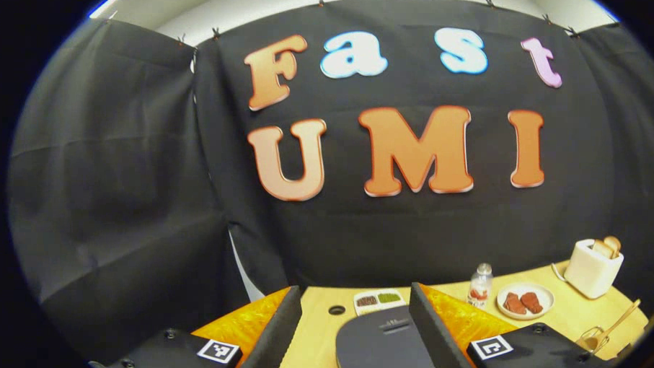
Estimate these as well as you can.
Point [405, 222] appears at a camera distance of seventy centimetres.
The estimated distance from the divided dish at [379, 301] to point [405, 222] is thirty centimetres.
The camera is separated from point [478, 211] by sixty-three centimetres.
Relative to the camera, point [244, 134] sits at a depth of eighty-four centimetres.
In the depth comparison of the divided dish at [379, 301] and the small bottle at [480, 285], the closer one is the small bottle.
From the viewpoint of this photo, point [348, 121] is seventy centimetres away.
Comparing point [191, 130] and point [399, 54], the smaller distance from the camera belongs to point [399, 54].
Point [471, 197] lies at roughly sixty-three centimetres from the camera.
